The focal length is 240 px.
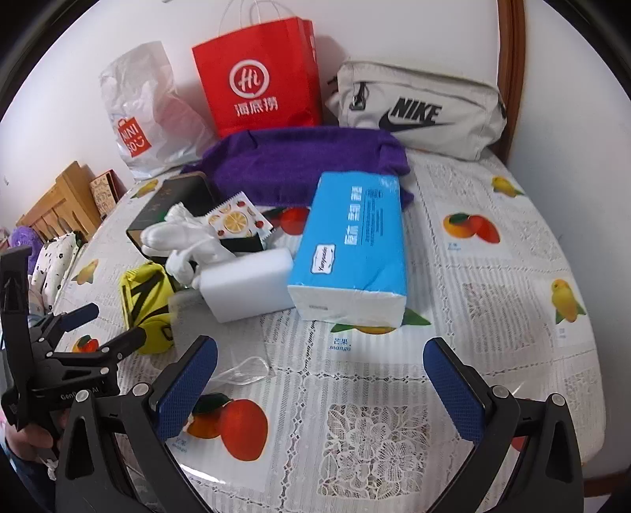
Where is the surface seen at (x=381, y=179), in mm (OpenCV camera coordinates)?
(65, -94, 239)

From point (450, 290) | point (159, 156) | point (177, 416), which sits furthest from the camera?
point (159, 156)

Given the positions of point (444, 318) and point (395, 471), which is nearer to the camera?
point (395, 471)

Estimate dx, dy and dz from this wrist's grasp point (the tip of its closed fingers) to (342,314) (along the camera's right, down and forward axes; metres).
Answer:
(0.016, 0.000, 0.064)

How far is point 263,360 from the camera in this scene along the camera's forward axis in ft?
0.63

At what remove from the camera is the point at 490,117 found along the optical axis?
31.3cm

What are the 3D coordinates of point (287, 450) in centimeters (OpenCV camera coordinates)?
(-2.5, 13.6, 14.4)

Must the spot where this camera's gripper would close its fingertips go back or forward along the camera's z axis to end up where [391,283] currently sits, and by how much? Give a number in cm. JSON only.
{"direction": "forward", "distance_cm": 3.6}

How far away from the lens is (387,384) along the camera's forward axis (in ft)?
0.56

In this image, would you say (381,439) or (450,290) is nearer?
(381,439)

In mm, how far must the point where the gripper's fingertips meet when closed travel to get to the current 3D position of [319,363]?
71

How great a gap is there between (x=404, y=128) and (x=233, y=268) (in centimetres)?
38.4

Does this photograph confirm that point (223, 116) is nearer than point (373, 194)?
No

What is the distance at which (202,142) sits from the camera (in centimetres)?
45.5

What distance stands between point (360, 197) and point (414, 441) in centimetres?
21.5

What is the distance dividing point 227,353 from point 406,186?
0.31 meters

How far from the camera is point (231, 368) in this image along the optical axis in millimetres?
188

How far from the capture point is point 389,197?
21.9cm

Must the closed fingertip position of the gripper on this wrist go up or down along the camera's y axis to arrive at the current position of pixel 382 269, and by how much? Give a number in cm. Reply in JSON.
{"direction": "up", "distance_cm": 3.6}

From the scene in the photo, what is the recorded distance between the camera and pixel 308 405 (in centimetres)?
16.7

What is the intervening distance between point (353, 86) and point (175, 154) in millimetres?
402

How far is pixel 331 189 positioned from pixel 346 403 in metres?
0.20

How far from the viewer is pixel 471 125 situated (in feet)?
1.08

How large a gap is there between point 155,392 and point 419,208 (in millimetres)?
319

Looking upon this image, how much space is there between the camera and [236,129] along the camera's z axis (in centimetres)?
45.0

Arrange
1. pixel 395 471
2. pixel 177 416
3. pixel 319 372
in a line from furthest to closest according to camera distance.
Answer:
1. pixel 319 372
2. pixel 395 471
3. pixel 177 416

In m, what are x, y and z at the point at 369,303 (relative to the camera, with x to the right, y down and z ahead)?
(0.036, 0.025, 0.175)
